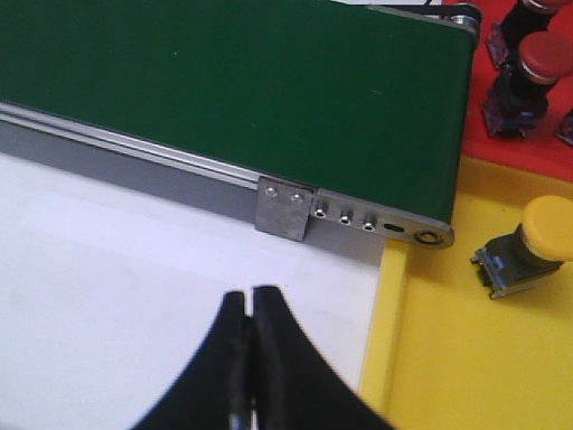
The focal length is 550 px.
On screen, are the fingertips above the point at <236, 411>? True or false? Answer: True
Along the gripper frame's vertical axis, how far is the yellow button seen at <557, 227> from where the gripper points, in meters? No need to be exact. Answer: Down 0.06 meters
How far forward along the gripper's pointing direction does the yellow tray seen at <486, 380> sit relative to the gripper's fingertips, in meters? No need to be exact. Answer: 0.17 meters
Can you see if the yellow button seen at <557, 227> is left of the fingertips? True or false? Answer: False
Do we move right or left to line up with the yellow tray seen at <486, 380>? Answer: Right
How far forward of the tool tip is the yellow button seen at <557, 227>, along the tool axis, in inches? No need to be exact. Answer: 7 inches
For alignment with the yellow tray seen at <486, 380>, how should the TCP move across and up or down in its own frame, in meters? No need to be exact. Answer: Right 0.14 meters, down 0.15 meters
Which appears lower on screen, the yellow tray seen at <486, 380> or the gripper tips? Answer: The yellow tray seen at <486, 380>
